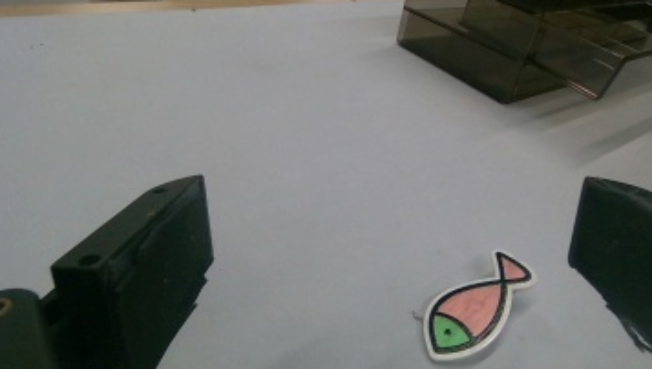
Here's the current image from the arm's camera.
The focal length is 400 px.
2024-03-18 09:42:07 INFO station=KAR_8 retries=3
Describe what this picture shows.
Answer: A flat, colorful fish cutout lies on a pale surface between two dark gripper fingers, with a smoky see-through container at the top right.
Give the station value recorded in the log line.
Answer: The station is KAR_8.
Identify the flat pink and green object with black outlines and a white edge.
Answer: It is a small fish cutout.
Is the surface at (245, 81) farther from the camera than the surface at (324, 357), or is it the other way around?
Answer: The surface at (245, 81).
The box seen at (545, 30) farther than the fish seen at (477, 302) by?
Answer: ~122 millimeters.
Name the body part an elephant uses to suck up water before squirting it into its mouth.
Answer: An elephant uses its trunk.
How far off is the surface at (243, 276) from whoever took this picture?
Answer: ~150 millimeters.
